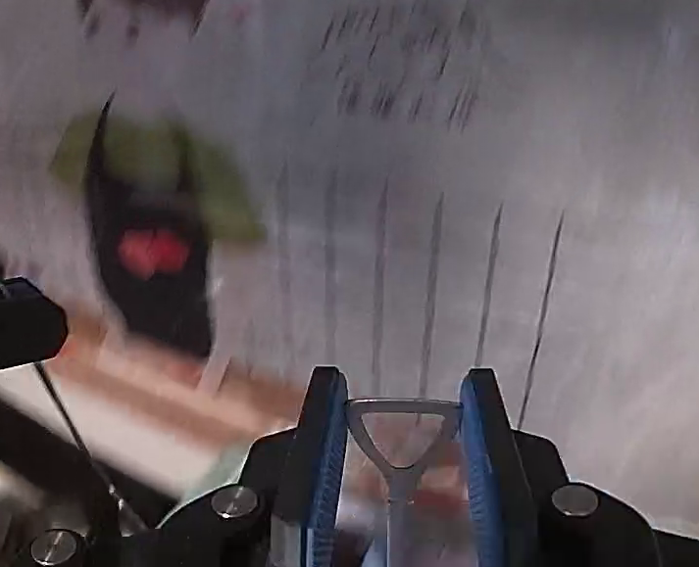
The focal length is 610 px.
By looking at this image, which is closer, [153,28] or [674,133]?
[674,133]

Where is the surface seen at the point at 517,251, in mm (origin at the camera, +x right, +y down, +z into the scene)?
(112, -21, 393)

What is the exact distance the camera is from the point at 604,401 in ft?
1.35

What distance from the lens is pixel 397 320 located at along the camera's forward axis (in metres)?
0.46

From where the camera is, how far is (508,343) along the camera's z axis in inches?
16.76

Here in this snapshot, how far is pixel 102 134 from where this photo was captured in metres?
0.52

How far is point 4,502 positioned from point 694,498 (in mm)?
632

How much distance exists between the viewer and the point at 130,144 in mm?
503

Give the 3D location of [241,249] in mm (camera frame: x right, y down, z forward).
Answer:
(-90, -28, 496)

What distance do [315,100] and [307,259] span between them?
126 millimetres

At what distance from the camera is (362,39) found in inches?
14.71

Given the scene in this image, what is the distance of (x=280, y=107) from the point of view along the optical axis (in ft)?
1.38

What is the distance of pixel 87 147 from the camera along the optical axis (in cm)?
53.1

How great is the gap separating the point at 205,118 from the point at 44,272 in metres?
0.34

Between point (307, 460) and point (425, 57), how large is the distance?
0.32 meters

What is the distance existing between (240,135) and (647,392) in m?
0.36

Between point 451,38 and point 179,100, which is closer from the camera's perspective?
point 451,38

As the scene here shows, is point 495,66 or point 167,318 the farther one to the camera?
point 167,318

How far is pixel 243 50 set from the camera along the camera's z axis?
16.30 inches

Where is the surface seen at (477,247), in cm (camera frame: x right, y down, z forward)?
(8.7, -2.4, 40.3)

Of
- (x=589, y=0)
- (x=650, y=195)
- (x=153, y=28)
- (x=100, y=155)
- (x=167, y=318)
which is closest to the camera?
(x=589, y=0)

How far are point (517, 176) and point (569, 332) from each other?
118 millimetres

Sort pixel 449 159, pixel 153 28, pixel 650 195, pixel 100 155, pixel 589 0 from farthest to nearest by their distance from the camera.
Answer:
pixel 100 155 > pixel 153 28 > pixel 449 159 > pixel 650 195 > pixel 589 0
